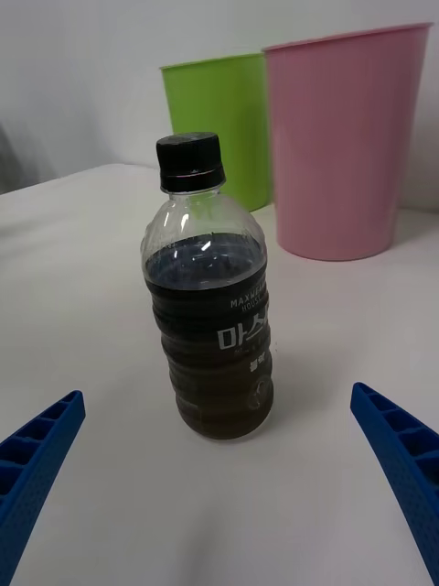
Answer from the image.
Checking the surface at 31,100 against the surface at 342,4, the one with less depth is the surface at 342,4.
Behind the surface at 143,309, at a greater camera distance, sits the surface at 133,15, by 36.8 centimeters.
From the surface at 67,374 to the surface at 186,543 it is 17.7 centimeters.
